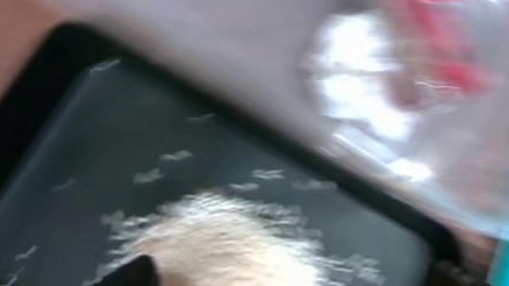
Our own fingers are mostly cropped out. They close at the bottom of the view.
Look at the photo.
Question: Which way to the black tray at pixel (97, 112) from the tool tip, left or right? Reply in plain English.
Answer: Left for the black tray at pixel (97, 112).

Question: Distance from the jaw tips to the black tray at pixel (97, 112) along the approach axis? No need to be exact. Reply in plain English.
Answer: It's 145 millimeters.

